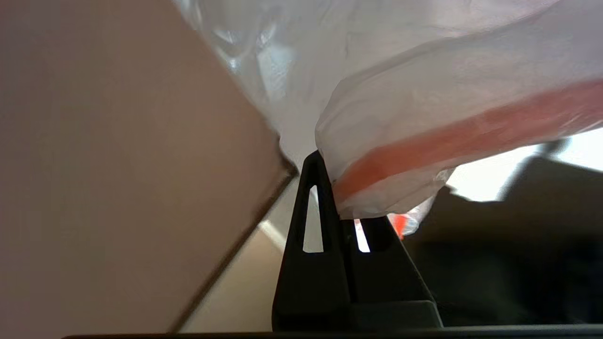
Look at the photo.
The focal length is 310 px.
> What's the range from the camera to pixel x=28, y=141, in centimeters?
Looks like 27.7 cm.
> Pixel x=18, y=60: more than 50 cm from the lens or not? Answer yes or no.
no
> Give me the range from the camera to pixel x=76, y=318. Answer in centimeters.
It's 35.0 cm away.
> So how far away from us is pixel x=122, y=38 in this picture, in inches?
Close to 13.0 in.
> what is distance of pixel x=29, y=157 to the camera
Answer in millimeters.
Depth: 280 mm.
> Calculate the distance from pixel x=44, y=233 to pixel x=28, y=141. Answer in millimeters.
I'd say 92 mm.
